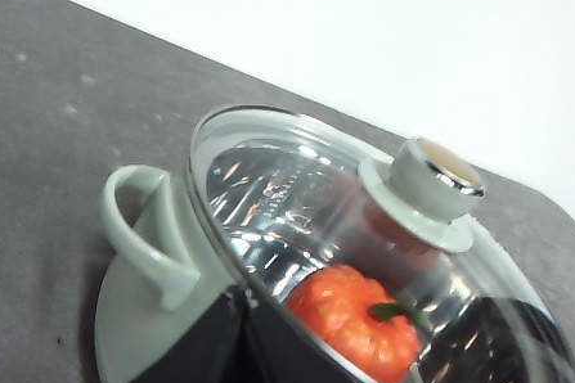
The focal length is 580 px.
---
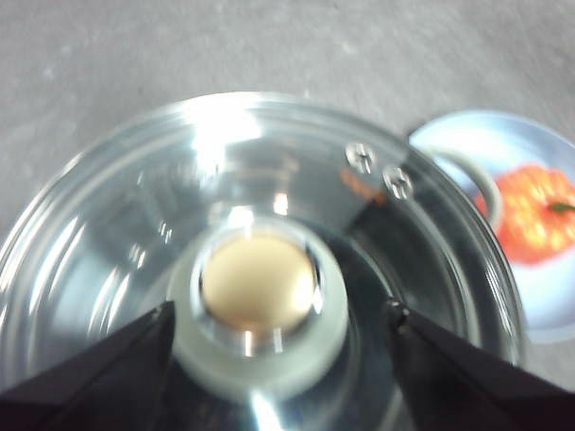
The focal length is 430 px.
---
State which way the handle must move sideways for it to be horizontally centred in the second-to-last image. right
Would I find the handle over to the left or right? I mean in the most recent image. right
